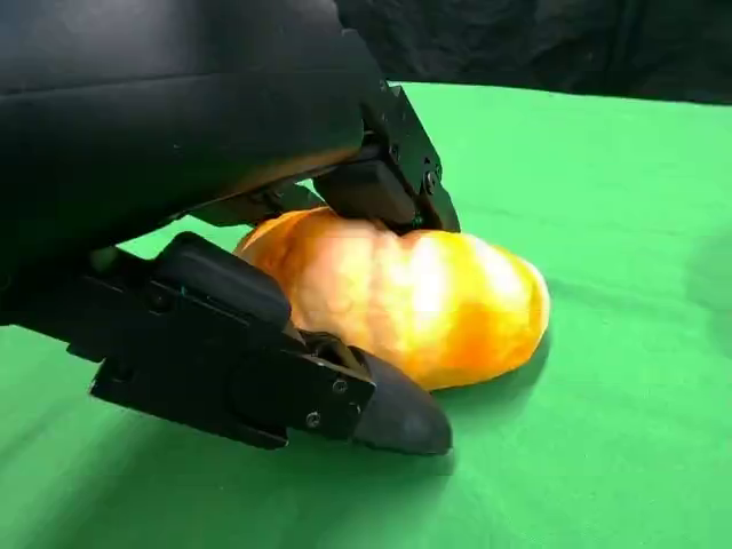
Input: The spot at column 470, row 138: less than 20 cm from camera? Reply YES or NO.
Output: NO
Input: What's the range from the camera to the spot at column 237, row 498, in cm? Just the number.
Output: 11.3
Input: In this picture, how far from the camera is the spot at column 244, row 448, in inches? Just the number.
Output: 4.9
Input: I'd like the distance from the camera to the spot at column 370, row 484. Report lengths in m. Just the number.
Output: 0.114
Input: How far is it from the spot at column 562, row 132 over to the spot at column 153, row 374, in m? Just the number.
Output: 0.350
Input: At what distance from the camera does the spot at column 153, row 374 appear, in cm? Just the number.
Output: 7.8
